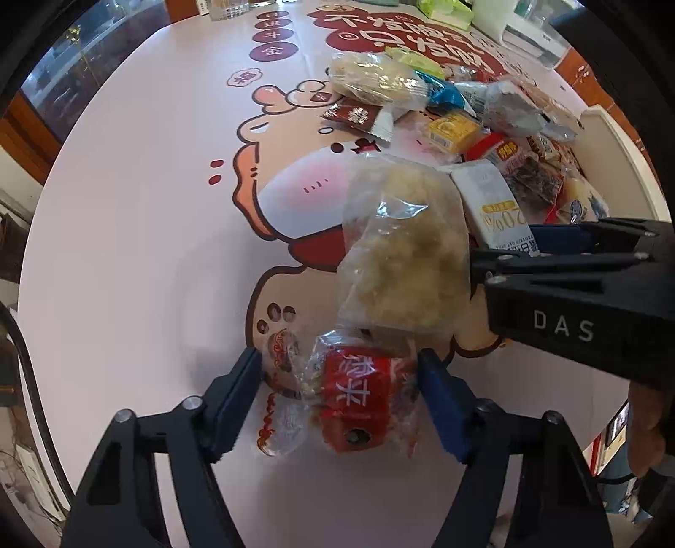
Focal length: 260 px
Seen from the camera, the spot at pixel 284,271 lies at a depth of 13.3cm.
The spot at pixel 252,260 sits 13.4cm from the camera.
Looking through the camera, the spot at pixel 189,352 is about 11.9cm away.
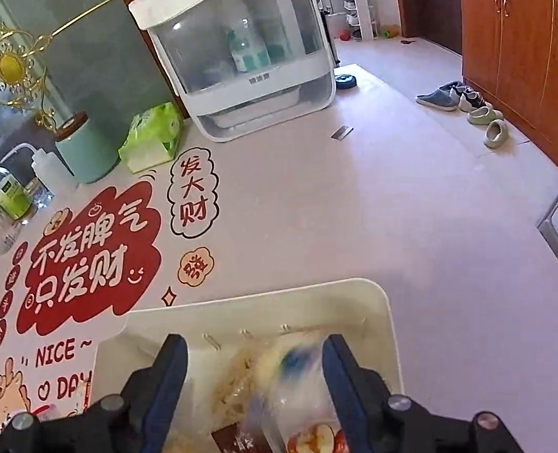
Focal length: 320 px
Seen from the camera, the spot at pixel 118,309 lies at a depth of 36.3cm.
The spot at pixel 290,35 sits 42.7cm from the camera.
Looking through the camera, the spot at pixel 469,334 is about 24.8cm away.
